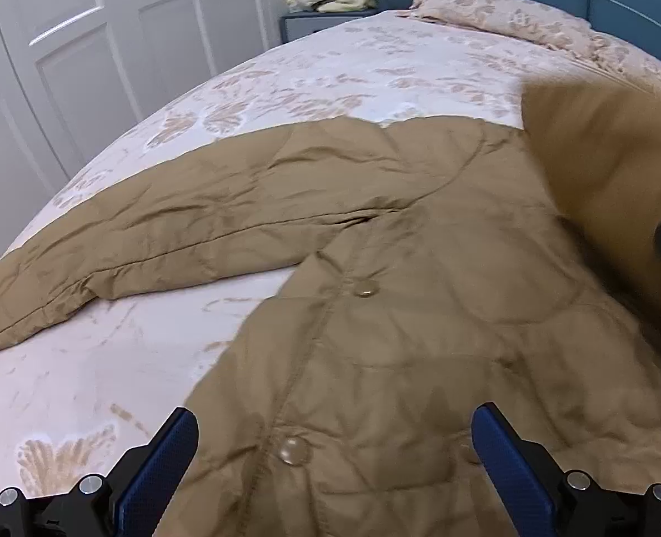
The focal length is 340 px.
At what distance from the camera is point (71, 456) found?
13.4 centimetres

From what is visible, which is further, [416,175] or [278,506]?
[416,175]

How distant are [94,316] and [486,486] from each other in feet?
0.84

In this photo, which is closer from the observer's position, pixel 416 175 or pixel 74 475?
pixel 74 475

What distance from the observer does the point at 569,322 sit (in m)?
0.15

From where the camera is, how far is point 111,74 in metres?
0.79

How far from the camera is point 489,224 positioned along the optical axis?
199 millimetres

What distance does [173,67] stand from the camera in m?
0.99

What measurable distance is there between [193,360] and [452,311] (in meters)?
0.14

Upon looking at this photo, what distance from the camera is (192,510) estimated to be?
10.1cm

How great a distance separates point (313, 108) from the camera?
39.2cm

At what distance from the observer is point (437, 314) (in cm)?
15.8

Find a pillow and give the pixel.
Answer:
(501, 19)

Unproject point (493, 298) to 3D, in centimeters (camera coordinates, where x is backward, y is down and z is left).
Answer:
(-16.1, 1.3, -8.3)

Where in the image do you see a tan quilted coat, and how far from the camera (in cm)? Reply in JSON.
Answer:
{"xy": [418, 330], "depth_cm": 15.3}

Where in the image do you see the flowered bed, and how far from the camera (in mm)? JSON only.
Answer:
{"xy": [362, 70], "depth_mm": 495}

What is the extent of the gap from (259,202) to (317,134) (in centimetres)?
9.2

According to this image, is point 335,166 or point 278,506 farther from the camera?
point 335,166

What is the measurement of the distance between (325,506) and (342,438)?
28 millimetres

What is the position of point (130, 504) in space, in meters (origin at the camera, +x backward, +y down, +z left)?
(-0.056, 0.052, 0.047)
